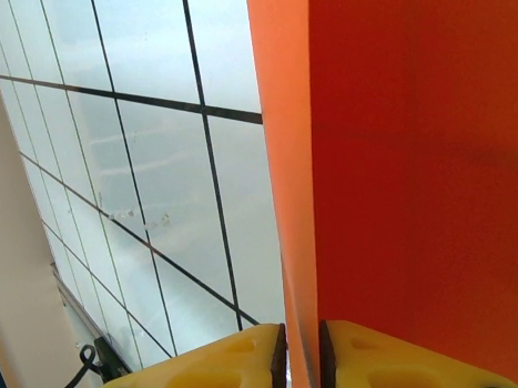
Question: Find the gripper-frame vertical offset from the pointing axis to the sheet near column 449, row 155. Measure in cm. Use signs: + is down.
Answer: -3.3

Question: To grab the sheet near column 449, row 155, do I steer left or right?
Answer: right

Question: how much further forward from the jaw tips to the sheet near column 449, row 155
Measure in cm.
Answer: 2.5

